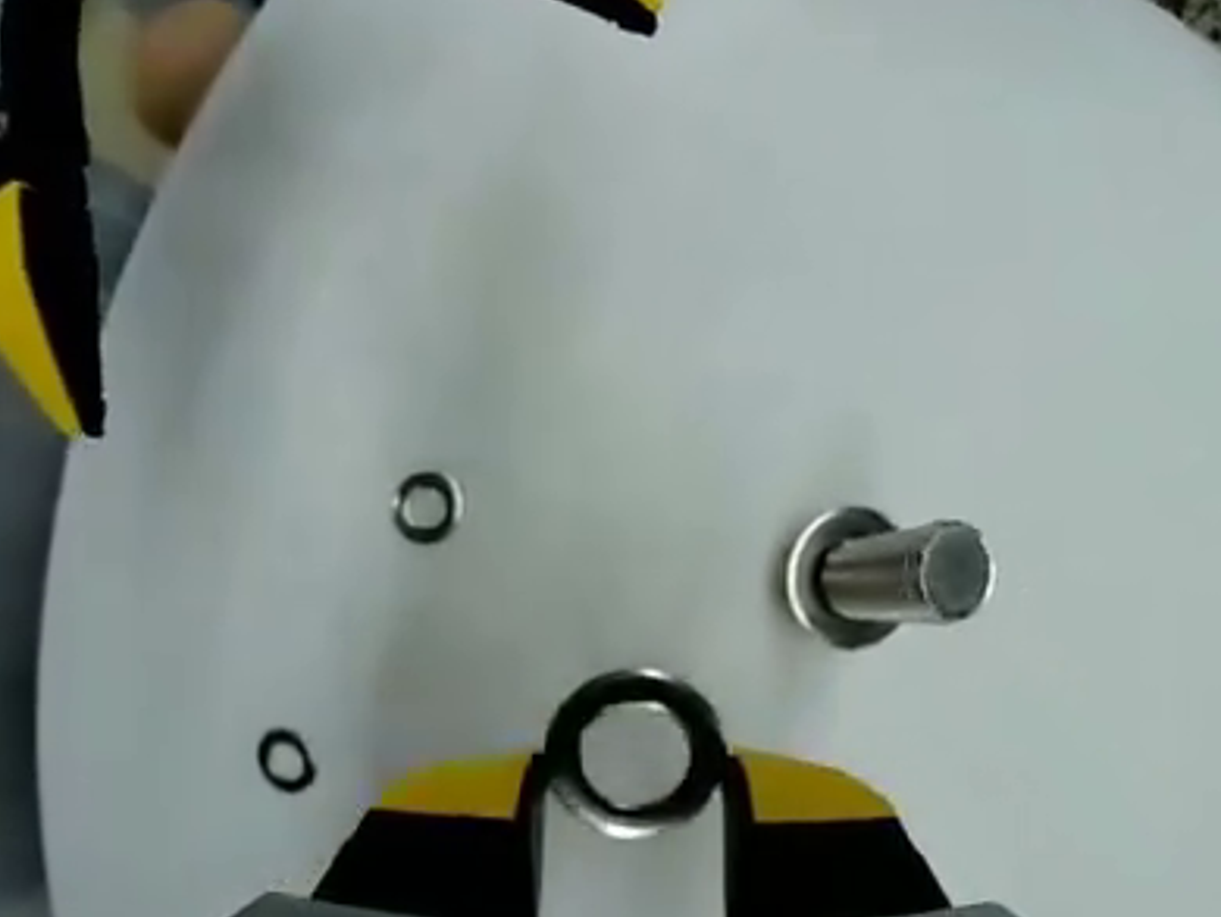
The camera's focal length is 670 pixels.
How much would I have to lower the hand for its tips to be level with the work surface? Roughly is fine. 4 cm
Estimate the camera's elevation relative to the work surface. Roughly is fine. 17 cm
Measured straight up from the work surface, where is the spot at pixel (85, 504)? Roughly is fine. 0 cm
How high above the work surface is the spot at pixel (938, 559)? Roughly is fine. 7 cm
